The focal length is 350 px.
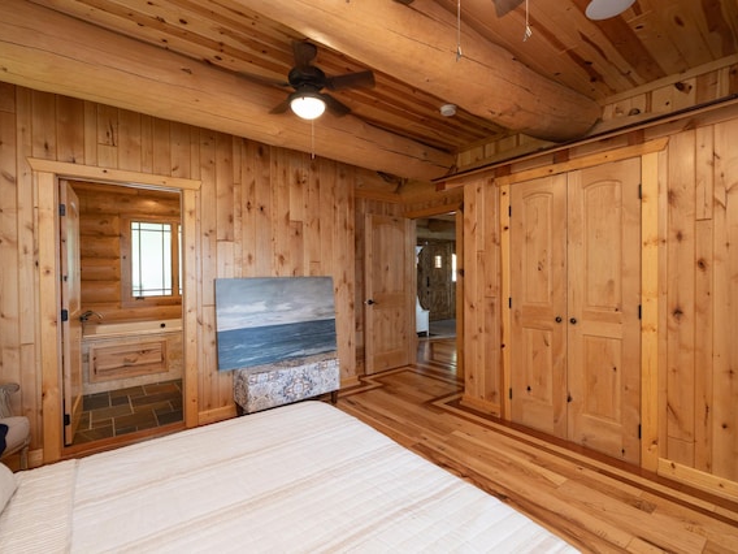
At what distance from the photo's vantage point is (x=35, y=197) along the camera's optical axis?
2514 mm

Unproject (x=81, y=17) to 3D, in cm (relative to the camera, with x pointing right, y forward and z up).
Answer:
(-160, 192, 144)

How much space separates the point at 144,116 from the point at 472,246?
3180 millimetres

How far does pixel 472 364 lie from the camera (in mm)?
3558

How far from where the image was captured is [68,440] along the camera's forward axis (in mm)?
2687

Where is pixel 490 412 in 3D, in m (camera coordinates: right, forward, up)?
(1.17, 3.37, -1.31)

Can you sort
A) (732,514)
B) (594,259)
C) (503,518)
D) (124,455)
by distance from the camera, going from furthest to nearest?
(594,259) > (732,514) > (124,455) > (503,518)

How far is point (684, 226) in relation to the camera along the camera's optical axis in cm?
229

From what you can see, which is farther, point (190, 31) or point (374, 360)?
point (374, 360)

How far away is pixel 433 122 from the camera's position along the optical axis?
338 centimetres

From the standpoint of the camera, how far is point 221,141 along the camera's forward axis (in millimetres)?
3318

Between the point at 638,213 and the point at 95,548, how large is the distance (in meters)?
3.28

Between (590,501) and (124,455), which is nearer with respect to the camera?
(124,455)

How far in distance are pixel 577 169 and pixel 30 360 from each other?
4362 mm

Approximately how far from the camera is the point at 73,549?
0.94m

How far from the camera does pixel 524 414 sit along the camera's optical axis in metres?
3.11

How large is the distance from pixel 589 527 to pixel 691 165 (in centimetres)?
226

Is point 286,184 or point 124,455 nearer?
point 124,455

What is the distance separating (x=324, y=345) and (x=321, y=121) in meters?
2.29

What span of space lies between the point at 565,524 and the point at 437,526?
4.34 feet

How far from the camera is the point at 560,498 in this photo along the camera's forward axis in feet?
6.86

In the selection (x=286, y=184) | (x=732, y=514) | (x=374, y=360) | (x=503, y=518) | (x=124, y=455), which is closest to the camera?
(x=503, y=518)

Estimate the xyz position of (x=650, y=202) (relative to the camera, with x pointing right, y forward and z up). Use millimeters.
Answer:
(1936, 2411, 515)
